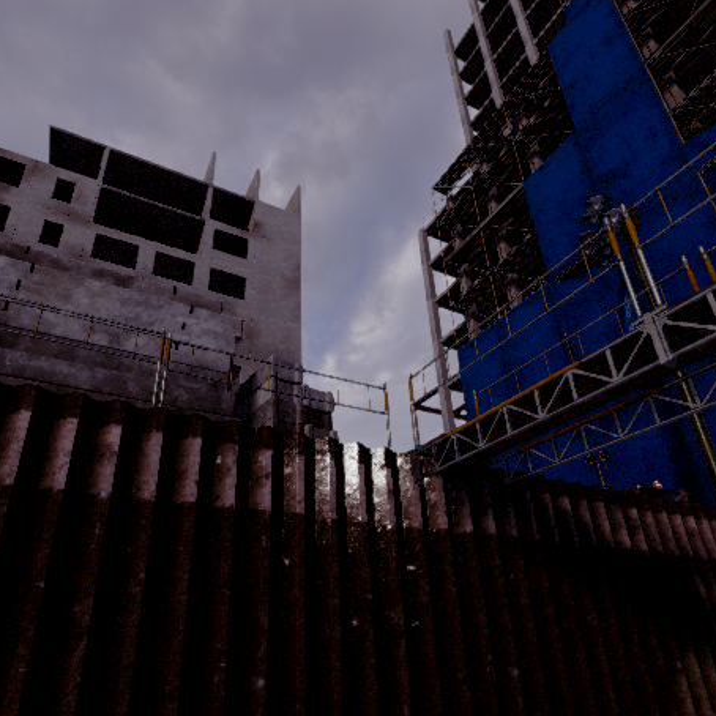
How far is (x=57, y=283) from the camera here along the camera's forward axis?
7.30m

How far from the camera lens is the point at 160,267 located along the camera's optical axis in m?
38.8

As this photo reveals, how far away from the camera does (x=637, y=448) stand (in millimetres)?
23113

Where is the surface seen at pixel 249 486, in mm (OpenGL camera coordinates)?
(-1499, -1774, -6646)

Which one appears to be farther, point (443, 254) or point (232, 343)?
point (443, 254)

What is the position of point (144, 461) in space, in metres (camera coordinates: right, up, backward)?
(-2.69, -1.30, -6.02)

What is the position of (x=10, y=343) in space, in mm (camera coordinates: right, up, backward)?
(-4701, 187, -6520)

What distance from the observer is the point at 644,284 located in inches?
715

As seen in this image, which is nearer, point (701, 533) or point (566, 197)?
point (701, 533)

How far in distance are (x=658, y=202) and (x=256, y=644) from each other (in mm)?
27279

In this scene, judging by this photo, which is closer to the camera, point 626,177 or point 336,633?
point 336,633

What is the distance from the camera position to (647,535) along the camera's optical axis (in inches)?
413

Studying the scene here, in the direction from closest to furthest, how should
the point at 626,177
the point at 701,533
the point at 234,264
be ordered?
1. the point at 701,533
2. the point at 626,177
3. the point at 234,264

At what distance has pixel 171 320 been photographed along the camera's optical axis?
7.93 meters

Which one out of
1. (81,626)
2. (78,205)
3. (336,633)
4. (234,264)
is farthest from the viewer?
(234,264)

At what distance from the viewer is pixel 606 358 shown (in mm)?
6044

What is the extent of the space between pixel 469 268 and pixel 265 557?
37.0 meters

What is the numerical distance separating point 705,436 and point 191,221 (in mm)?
36808

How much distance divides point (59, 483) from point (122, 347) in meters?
2.49

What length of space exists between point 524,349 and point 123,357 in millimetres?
26760

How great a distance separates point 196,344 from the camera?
795 cm

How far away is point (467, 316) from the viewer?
38554 mm

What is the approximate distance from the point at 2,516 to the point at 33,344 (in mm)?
2639
